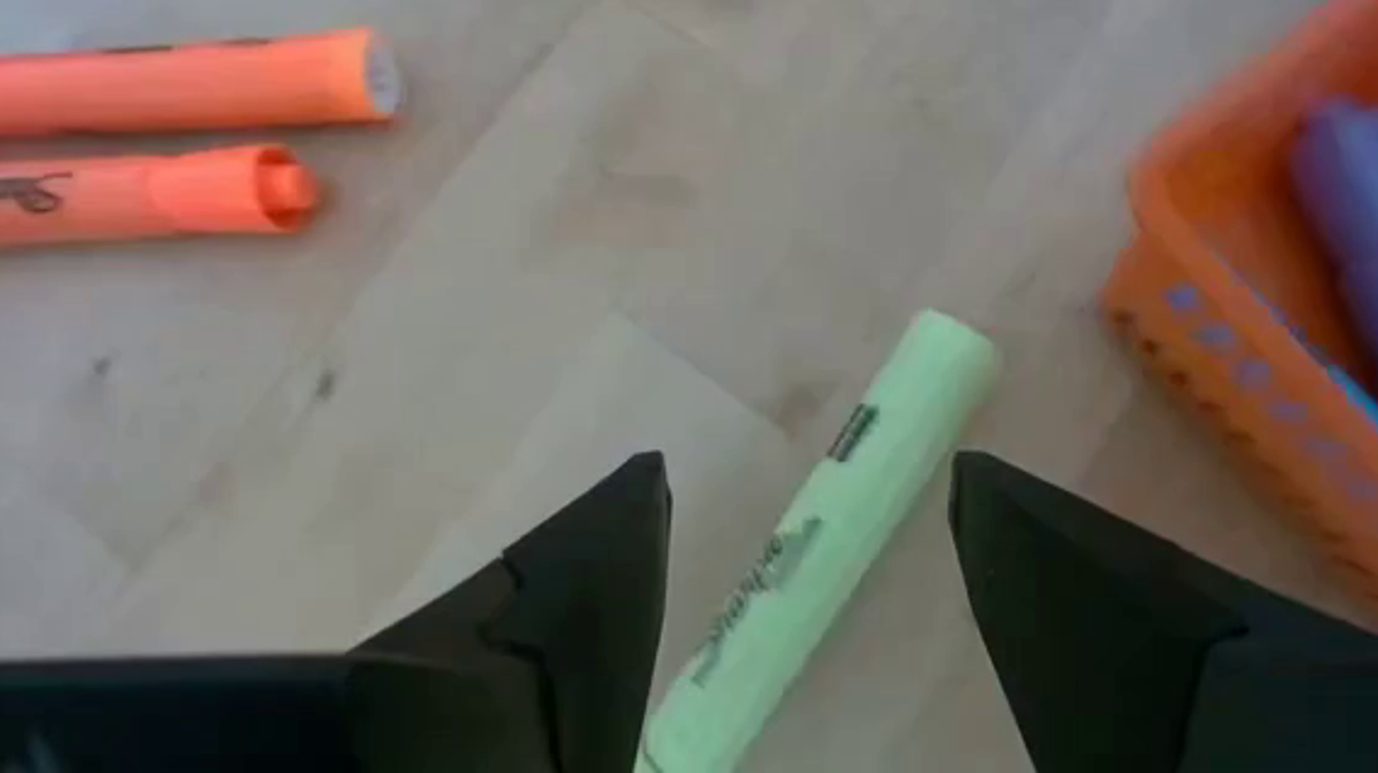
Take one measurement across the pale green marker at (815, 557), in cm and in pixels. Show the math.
True span ≈ 1.7 cm
Endpoints: (777, 532), (856, 585)
Apparent span = √((856 - 777)² + (585 - 532)²) = 95 px
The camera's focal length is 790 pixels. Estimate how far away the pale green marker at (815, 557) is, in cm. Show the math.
Distance from the camera = focal length · true span / apparent span = 790 · 1.7 / 95 = 14.1 cm
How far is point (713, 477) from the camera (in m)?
0.158
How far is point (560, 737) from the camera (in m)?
0.062
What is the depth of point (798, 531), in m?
0.142
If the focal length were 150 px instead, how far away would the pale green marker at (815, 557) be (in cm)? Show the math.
Distance from the camera = focal length · true span / apparent span = 150 · 1.7 / 95 = 2.7 cm
